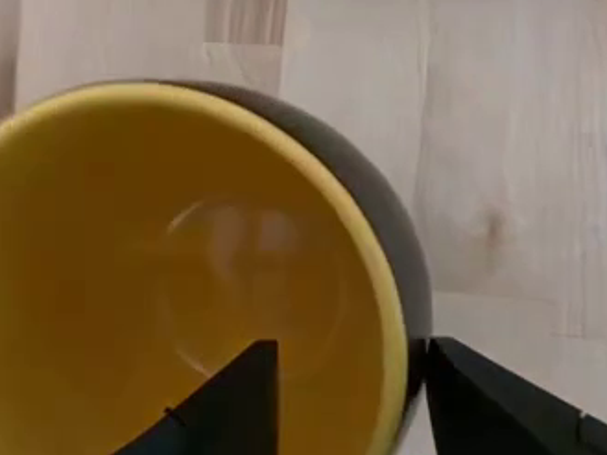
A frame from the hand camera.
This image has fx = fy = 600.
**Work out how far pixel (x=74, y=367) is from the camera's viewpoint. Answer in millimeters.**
134mm.

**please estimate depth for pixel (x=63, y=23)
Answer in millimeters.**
214mm.

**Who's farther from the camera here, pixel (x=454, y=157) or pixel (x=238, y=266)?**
Pixel (x=454, y=157).

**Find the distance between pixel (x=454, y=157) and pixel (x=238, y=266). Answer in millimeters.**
80mm.

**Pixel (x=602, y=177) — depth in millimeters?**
193mm.

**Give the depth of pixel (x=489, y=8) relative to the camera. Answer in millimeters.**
194mm.

